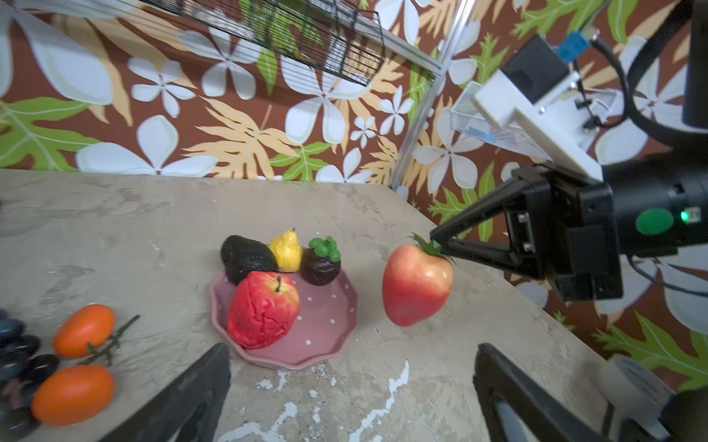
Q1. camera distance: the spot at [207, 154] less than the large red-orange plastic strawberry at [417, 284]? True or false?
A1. false

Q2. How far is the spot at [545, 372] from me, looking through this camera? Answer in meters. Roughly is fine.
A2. 0.40 meters

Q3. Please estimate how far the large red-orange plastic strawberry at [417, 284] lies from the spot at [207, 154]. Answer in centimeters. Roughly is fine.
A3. 56 centimeters

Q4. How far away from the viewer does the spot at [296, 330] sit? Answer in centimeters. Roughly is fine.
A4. 31 centimeters

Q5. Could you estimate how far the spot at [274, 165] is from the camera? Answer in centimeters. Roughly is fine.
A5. 67 centimeters

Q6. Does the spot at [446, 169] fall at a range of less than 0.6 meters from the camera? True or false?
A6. false

